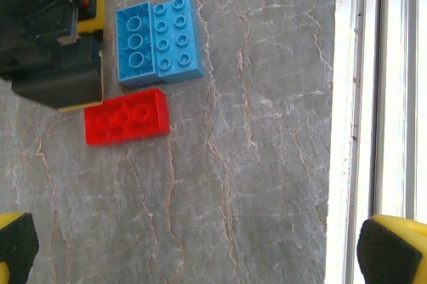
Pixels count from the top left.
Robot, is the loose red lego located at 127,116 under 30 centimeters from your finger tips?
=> yes
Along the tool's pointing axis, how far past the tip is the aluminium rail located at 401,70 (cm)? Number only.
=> 14.4
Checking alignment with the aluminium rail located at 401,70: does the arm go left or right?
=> right
